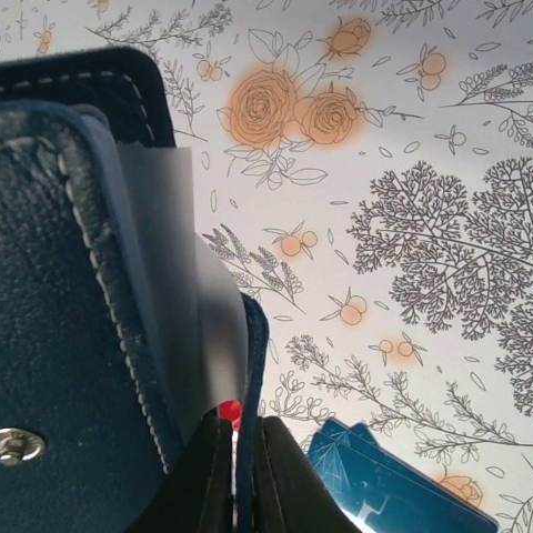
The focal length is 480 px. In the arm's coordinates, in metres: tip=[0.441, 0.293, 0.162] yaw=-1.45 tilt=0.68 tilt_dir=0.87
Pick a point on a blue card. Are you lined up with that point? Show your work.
Blue card: pixel (382, 499)
Where the gripper would land, going straight down: (405, 350)
Gap right in the image ≈ -0.013 m
Gap up in the image ≈ -0.071 m
Image right, in the arm's axes = (cos(yaw), sin(yaw)) = (cos(-1.45), sin(-1.45)) = (0.121, -0.993)
Image up, in the arm's axes = (-sin(yaw), cos(yaw)) = (0.993, 0.121)
Move = gap right × image right + gap up × image up = -0.013 × (0.121, -0.993) + (-0.071) × (0.993, 0.121) = (-0.072, 0.004) m
Goal = tip + move = (0.441, 0.293) + (-0.072, 0.004) = (0.369, 0.297) m
Length of the move = √((-0.072)² + 0.004²) = 0.072 m
Lined up (within 0.02 m)? 0.072 ≥ 0.02, so no
